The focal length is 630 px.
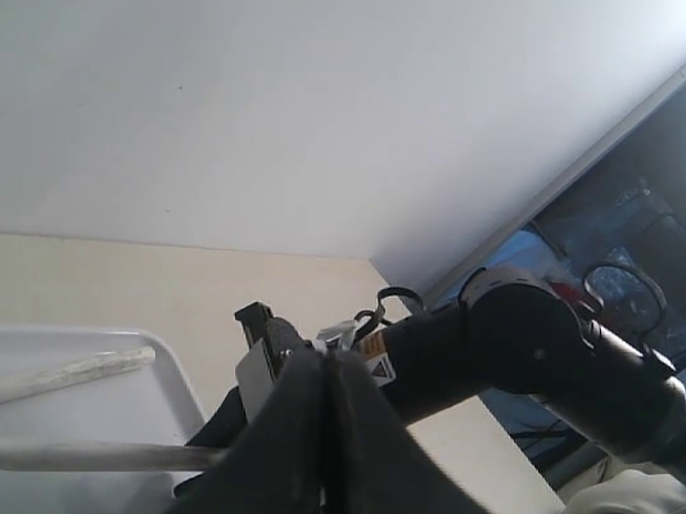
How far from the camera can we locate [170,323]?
55.0 centimetres

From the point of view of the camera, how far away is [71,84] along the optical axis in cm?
40.0

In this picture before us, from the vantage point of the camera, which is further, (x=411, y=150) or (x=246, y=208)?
(x=411, y=150)

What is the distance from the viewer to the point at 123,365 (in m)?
0.459

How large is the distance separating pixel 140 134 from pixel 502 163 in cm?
77.5

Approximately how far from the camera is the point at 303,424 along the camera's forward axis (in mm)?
89

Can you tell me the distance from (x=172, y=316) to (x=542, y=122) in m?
0.759

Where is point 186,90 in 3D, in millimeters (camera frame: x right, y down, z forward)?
(-118, -126, 472)

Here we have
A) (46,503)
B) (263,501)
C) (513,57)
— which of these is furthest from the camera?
(513,57)

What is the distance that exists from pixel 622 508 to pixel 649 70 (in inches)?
31.50

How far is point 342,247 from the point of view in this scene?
0.957 meters

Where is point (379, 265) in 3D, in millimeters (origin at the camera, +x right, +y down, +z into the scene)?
(66, 15, 1148)

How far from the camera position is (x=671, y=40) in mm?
1150

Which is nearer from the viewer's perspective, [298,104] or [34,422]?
[34,422]

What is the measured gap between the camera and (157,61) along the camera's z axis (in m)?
0.430

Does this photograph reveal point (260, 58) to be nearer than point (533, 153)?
Yes

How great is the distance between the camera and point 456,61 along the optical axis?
27.69 inches

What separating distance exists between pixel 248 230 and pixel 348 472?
0.657 metres

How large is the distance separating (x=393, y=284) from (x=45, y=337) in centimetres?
94.3

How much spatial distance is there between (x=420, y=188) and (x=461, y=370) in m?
0.634

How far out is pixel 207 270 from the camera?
66.5cm

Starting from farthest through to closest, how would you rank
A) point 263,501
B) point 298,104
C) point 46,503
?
point 298,104 → point 46,503 → point 263,501

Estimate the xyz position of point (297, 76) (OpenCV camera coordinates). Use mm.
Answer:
(-40, -157, 542)
